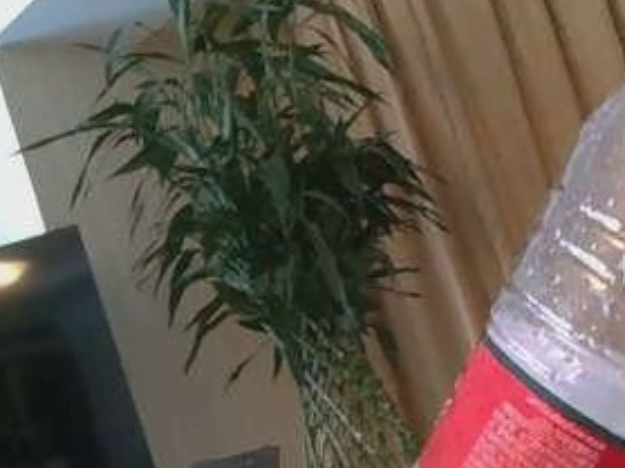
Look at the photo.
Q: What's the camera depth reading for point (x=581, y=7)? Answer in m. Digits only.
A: 2.28
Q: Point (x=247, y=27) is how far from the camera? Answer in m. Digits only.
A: 2.28
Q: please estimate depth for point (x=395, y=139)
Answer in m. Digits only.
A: 2.73
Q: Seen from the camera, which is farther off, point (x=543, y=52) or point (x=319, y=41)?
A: point (x=319, y=41)
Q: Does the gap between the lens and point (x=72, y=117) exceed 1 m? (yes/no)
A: yes
